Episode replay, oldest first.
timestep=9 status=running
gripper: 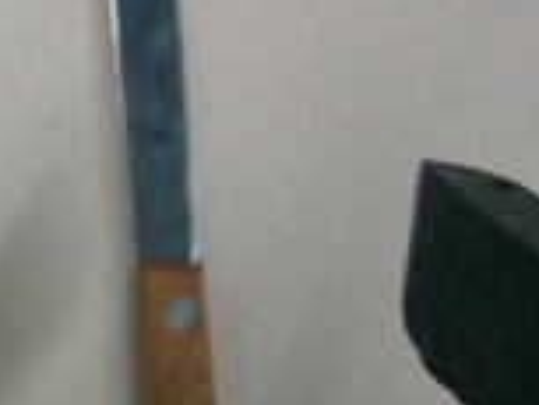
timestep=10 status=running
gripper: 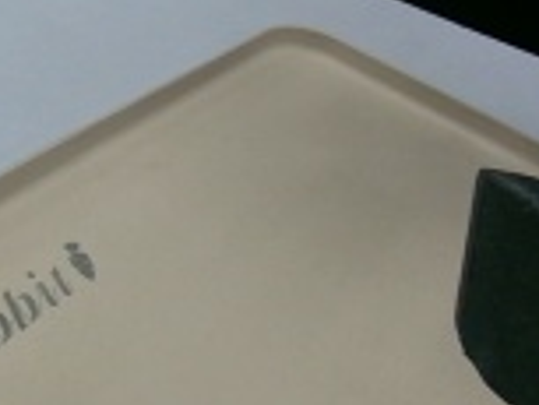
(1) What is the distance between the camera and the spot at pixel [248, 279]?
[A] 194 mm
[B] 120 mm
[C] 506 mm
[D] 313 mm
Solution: D
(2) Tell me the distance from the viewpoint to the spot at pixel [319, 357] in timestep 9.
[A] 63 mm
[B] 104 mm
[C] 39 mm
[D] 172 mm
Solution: D
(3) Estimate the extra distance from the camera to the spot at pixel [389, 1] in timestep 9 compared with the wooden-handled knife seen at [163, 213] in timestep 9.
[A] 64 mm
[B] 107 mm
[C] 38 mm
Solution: C
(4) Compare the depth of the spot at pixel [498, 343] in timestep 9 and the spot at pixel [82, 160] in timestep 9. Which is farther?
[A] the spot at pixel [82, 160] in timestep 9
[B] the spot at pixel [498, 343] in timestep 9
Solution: A
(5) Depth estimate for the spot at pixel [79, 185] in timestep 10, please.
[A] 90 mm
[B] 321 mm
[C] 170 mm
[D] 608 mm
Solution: B
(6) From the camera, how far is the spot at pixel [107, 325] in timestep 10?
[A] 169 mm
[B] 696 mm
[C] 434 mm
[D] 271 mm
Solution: D
